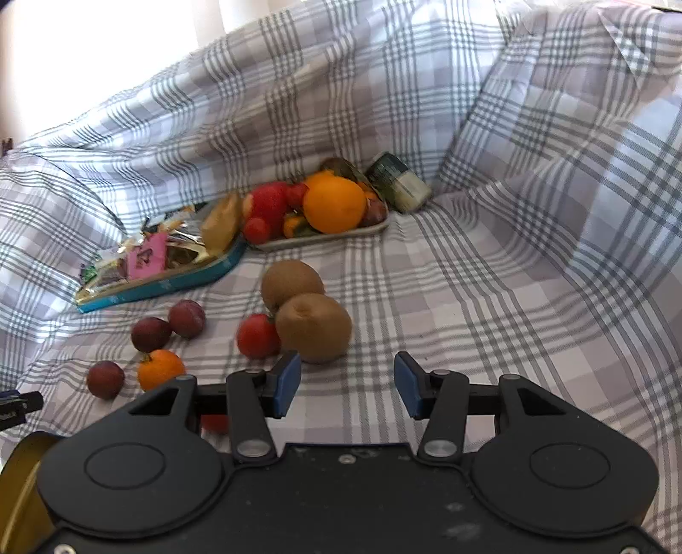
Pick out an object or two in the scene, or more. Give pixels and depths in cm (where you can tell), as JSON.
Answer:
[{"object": "can", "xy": [399, 181], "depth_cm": 43.8}, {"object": "white tray", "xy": [324, 237], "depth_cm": 38.0}, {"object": "gold container", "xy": [17, 469]}, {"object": "tomato", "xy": [258, 335], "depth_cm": 23.4}]

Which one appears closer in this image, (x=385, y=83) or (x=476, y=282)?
(x=476, y=282)

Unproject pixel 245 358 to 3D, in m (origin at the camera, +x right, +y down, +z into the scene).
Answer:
(-0.085, 0.065, 0.248)

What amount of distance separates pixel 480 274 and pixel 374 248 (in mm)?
123

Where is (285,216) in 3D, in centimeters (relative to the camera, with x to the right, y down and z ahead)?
(-8.1, -8.0, 39.8)

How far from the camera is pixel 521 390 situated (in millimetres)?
77

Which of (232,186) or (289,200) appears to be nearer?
(289,200)

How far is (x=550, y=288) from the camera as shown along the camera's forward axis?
0.752 ft

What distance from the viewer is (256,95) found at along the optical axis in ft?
1.380

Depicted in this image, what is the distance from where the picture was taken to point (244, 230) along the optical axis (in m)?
0.385

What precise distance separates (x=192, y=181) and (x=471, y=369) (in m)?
0.535

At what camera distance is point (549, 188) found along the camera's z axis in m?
0.207

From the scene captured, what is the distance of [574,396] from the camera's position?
155mm

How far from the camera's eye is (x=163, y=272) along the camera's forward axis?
0.348 m

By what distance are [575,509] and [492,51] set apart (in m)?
0.483

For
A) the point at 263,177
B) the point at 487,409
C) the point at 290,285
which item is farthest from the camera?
the point at 263,177

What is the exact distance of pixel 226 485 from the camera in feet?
0.147

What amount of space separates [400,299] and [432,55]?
0.335 m
